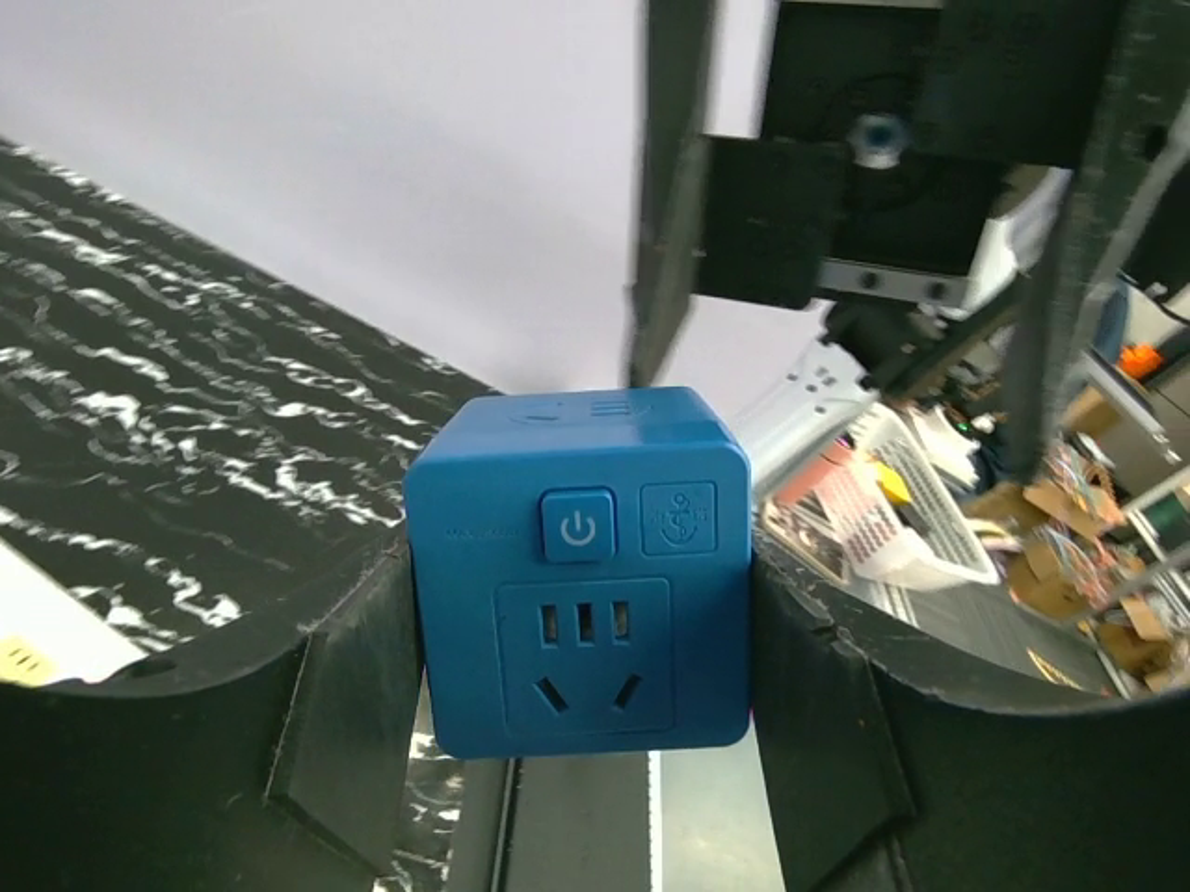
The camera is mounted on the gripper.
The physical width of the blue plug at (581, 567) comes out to 2.3 in.
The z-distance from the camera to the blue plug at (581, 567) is 4.9 in.
